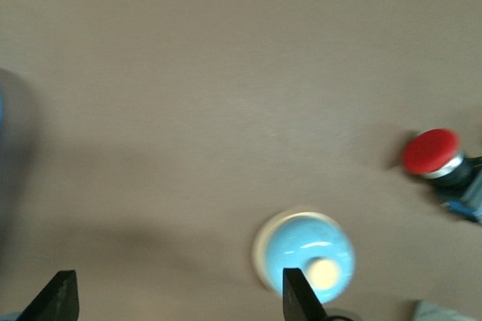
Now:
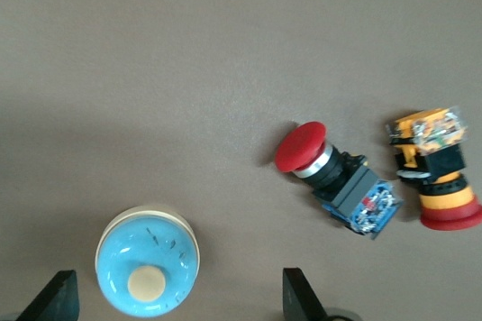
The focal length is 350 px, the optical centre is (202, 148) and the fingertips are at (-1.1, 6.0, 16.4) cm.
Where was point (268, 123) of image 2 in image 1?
[392, 132]
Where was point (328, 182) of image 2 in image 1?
[456, 181]
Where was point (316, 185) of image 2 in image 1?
[443, 184]
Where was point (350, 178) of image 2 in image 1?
[477, 177]
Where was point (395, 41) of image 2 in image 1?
out of view
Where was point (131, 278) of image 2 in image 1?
[311, 269]
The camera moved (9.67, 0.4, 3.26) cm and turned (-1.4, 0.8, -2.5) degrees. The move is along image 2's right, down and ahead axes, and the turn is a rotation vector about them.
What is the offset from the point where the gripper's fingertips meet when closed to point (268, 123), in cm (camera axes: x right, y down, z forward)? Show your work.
Same point in image 1: (392, 132)
Lens distortion: small
Corrected for the turn = (392, 132) rotated by (1.4, -0.8, 2.5) degrees = (387, 132)
Disparity in x = 387 - 268 = 119 px
Pixels from centre = 387 - 202 = 185 px
Depth = (focal length × move right - pixels from centre × move ahead) / disparity = (350 × 9.67 - 185 × 3.26) / 119 = (3384.5 - 603.1) / 119 = 2781.4 / 119 = 23.4 cm
Right of the camera = (x - centre x) × depth / focal length = (268 - 202) × 23.4 / 350 = 4.4 cm
Down from the camera = (y - centre y) × depth / focal length = (123 - 148) × 23.4 / 350 = -1.7 cm
From the fingertips = (right, down, depth) - fingertips = (4.4, -1.7, 23.4) - (-1.1, 6.0, 16.4) = (5.5, -7.7, 7.0) cm
Would the fingertips close on that exact spot? no
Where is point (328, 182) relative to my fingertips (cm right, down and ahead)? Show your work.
Same point in image 1: (456, 181)
Lens distortion: small
Corrected for the turn = (456, 181) rotated by (1.4, -0.8, 2.5) degrees = (447, 183)
Disparity in x = 447 - 328 = 119 px
Pixels from centre = 447 - 202 = 245 px
Depth = (focal length × move right - pixels from centre × move ahead) / disparity = (350 × 9.67 - 245 × 3.26) / 119 = (3384.5 - 798.7) / 119 = 2585.8 / 119 = 21.7 cm
Right of the camera = (x - centre x) × depth / focal length = (328 - 202) × 21.7 / 350 = 7.8 cm
Down from the camera = (y - centre y) × depth / focal length = (182 - 148) × 21.7 / 350 = 2.1 cm
From the fingertips = (right, down, depth) - fingertips = (7.8, 2.1, 21.7) - (-1.1, 6.0, 16.4) = (8.9, -3.9, 5.3) cm
Would the fingertips close on that exact spot? no
